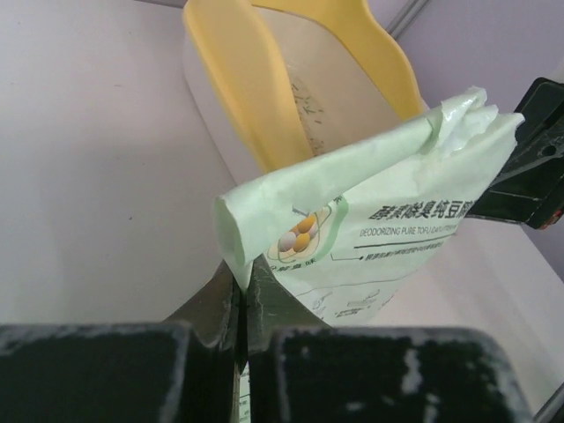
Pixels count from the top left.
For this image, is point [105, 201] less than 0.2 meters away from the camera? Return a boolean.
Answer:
False
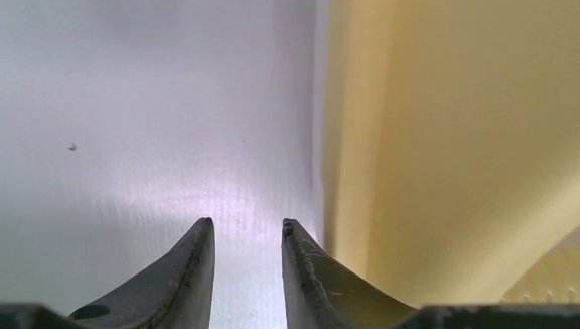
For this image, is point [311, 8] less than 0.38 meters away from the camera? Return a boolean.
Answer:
True
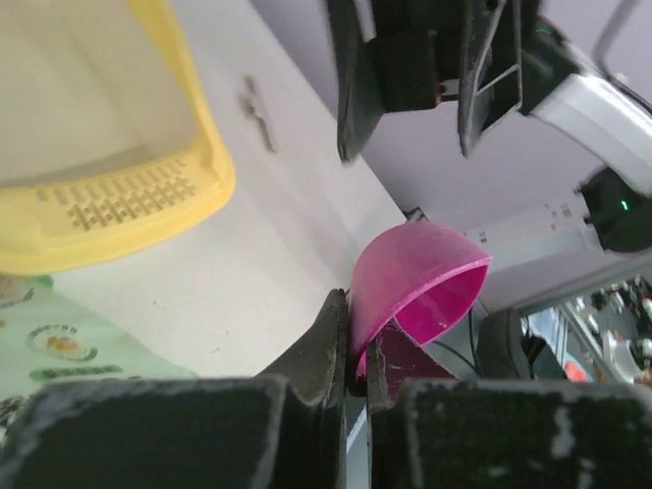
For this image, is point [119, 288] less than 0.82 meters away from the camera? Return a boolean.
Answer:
True
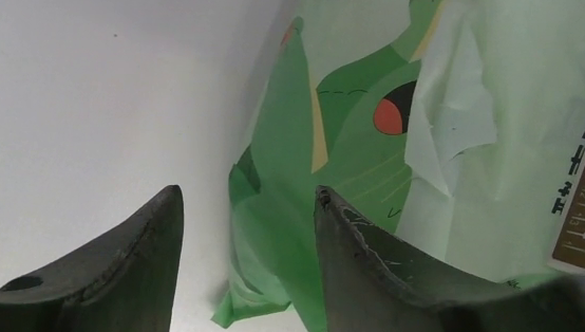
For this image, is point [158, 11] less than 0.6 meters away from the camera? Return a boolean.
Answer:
True
